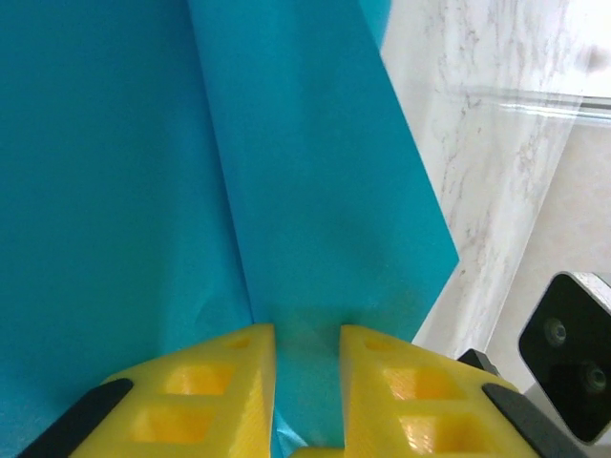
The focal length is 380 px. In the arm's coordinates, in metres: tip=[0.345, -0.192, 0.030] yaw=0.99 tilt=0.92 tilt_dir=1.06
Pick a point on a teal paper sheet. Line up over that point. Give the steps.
Teal paper sheet: at (213, 174)
Spot straight below the gripper: (308, 343)
Gap right in the picture ~ -0.008 m
Gap up in the picture ~ 0.044 m
Picture right, in the arm's axes = (cos(yaw), sin(yaw)) = (cos(0.99), sin(0.99)) = (0.549, 0.836)
Picture up, in the arm's axes = (-sin(yaw), cos(yaw)) = (-0.836, 0.549)
Move = gap right * picture right + gap up * picture up = -0.008 * (0.549, 0.836) + 0.044 * (-0.836, 0.549) = (-0.041, 0.017) m
New position = tip + move = (0.345, -0.192) + (-0.041, 0.017) = (0.304, -0.175) m
Length of the move = sqrt((-0.041)**2 + 0.017**2) = 0.044 m
Lined up to begin with (within 0.02 m)? 0.044 >= 0.02, so no
